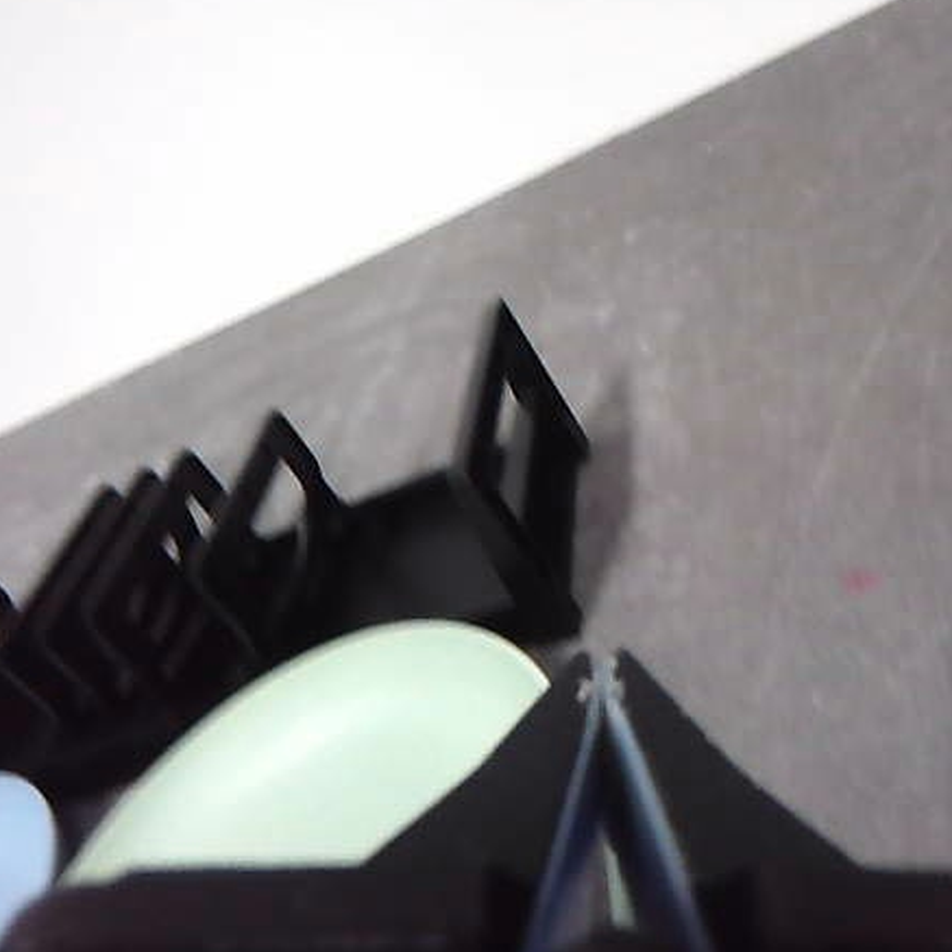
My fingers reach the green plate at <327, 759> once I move 4 in left, 5 in down and 6 in forward.
